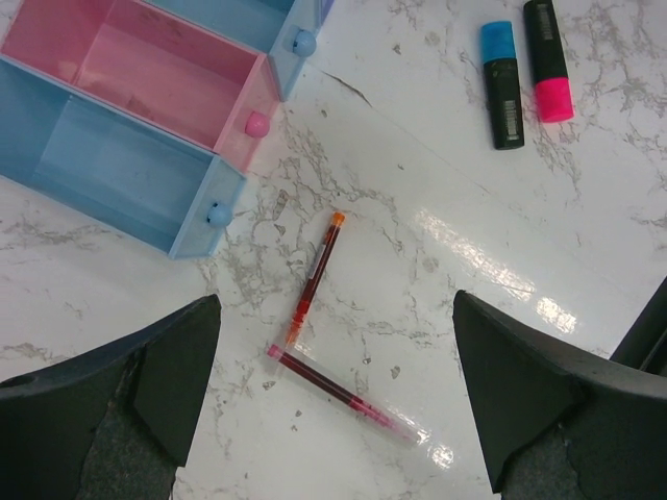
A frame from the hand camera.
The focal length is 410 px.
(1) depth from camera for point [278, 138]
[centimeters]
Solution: ~34.4cm.
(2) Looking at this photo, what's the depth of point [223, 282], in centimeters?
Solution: ~33.7cm.
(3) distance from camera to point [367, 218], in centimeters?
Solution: ~34.2cm.
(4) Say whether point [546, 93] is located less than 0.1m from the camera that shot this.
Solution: Nope.
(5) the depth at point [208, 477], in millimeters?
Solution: ~329mm.
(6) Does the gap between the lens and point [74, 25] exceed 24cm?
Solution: Yep.
